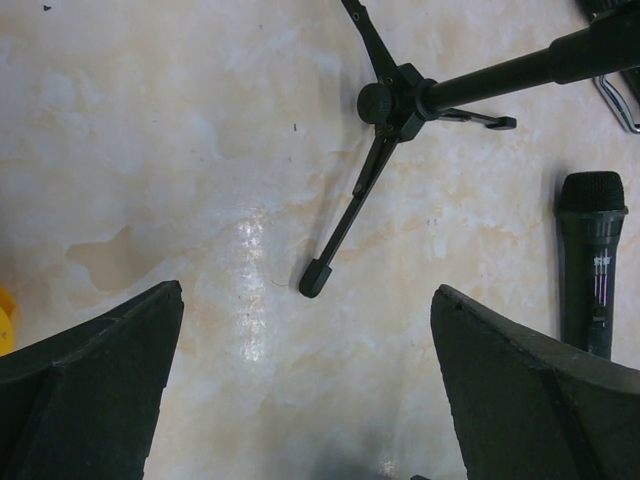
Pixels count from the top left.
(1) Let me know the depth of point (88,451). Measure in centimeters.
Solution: 8.6 centimeters
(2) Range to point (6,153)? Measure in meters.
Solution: 0.176 meters
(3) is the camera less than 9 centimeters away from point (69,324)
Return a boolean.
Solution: False
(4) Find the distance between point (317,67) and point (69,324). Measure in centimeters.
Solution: 19.0 centimeters
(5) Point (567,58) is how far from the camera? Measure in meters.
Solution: 0.171 meters
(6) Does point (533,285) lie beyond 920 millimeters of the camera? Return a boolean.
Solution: False
